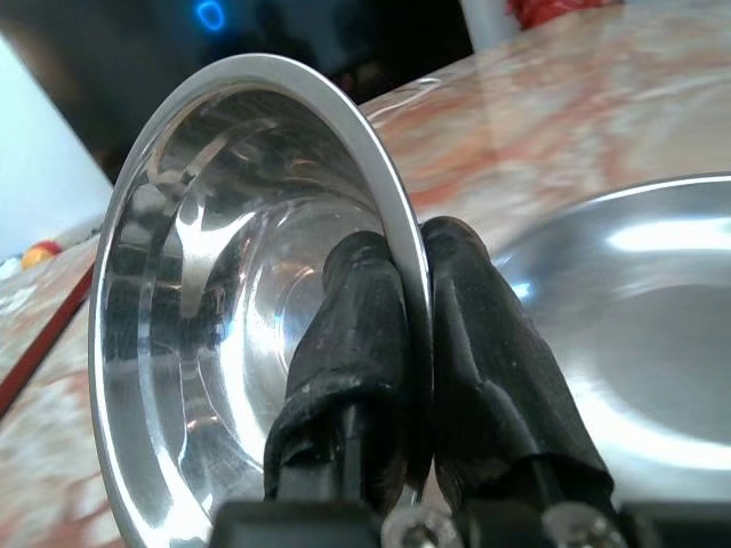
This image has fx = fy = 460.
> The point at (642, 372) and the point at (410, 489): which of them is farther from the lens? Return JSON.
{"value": "point at (642, 372)"}
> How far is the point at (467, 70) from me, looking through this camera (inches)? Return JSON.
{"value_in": 34.2}
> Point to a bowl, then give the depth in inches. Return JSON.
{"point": [229, 297], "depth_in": 6.4}
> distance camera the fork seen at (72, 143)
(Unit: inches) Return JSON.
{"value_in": null}
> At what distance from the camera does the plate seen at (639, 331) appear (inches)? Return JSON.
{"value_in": 8.5}
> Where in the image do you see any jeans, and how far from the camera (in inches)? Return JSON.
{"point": null, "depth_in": null}
